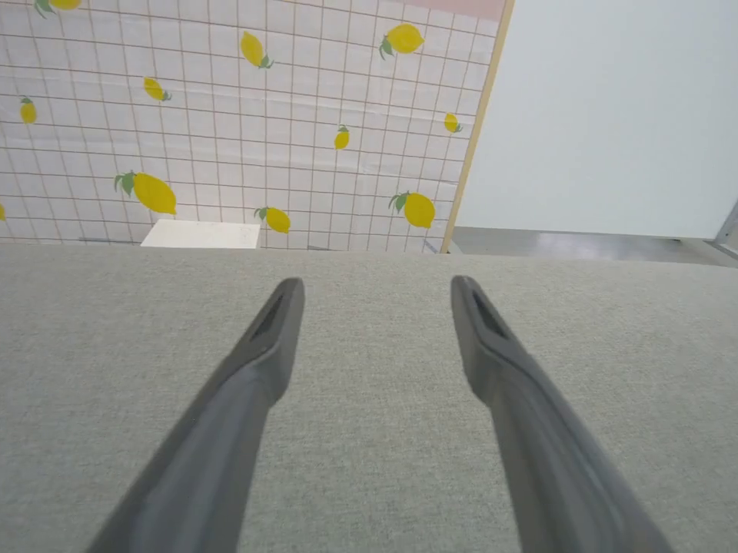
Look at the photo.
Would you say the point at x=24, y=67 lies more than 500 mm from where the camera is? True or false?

true

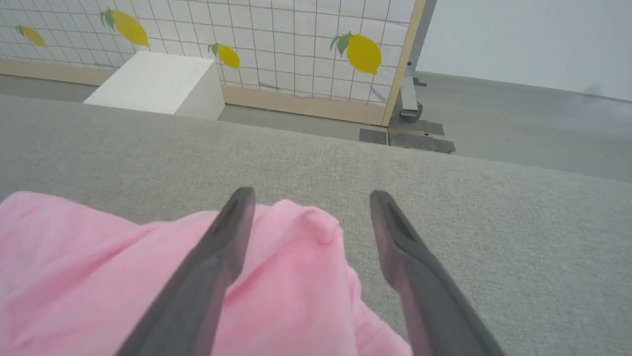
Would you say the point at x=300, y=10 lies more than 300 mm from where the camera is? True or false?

true

